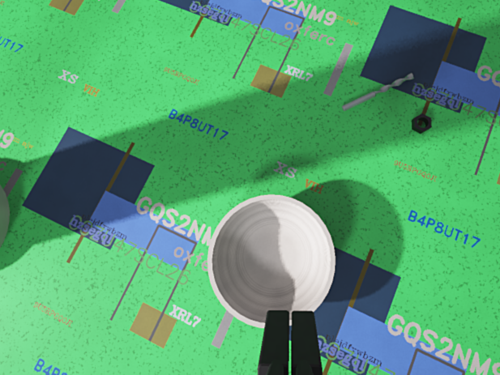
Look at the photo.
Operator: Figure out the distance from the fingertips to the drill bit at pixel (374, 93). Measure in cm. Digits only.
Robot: 18.2
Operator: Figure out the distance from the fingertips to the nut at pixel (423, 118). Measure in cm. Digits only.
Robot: 18.3
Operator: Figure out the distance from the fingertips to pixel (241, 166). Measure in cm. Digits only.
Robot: 13.9
